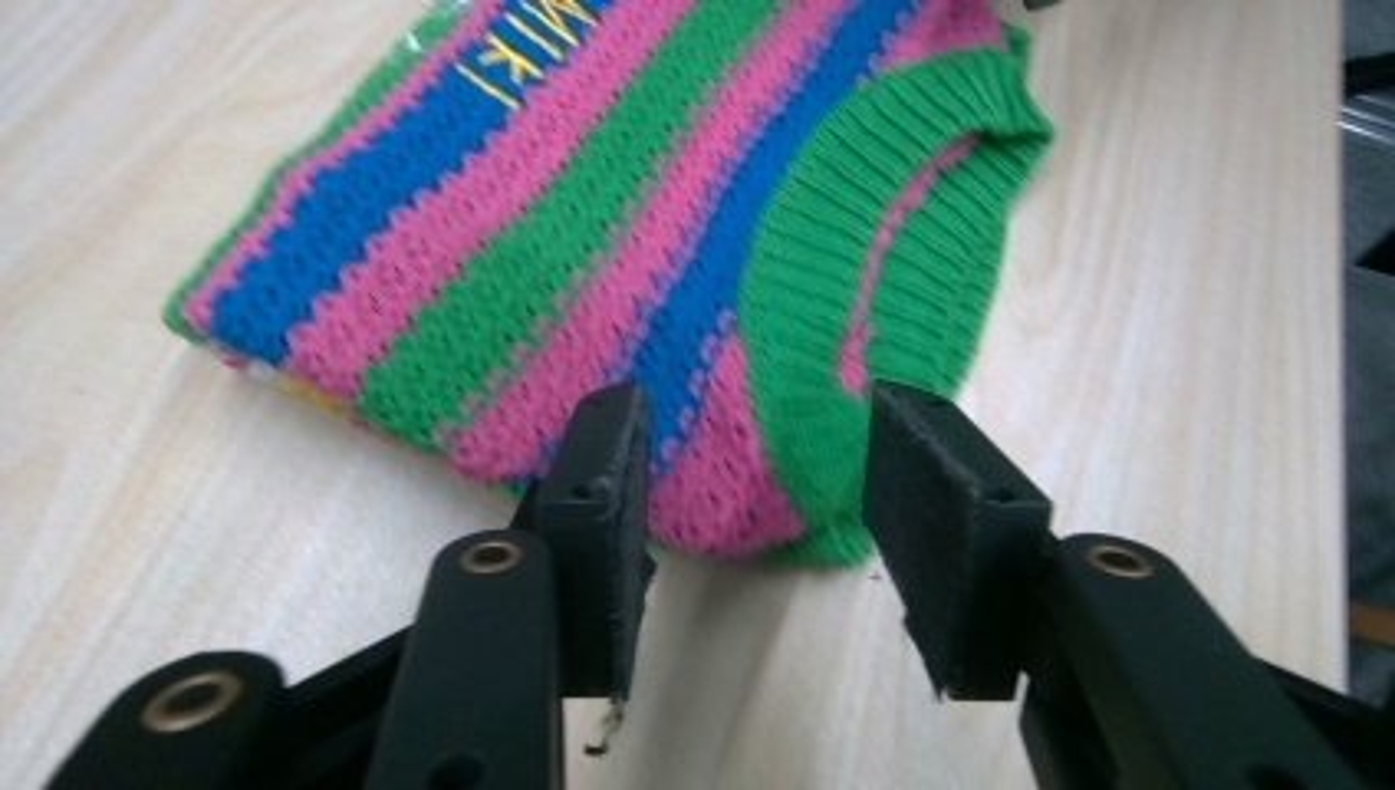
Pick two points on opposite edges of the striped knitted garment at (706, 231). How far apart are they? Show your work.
Actual size: about 13.3 cm
Endpoints: (345, 106), (979, 327)
Size in the image = sqrt((979 - 345)^2 + (327 - 106)^2) = 671 px
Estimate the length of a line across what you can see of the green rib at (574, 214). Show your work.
Actual size: about 1.6 cm
Endpoints: (549, 192), (611, 247)
Size in the image = sqrt((611 - 549)^2 + (247 - 192)^2) = 83 px
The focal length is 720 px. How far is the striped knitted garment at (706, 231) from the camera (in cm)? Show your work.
Depth = focal length * actual size / size in the image = 720 * 13.3 / 671 = 14.3 cm
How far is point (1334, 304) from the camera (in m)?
0.16
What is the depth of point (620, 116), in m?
0.14
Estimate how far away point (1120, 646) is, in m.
0.06
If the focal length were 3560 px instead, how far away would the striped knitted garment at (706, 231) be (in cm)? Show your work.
Depth = focal length * actual size / size in the image = 3560 * 13.3 / 671 = 70.6 cm
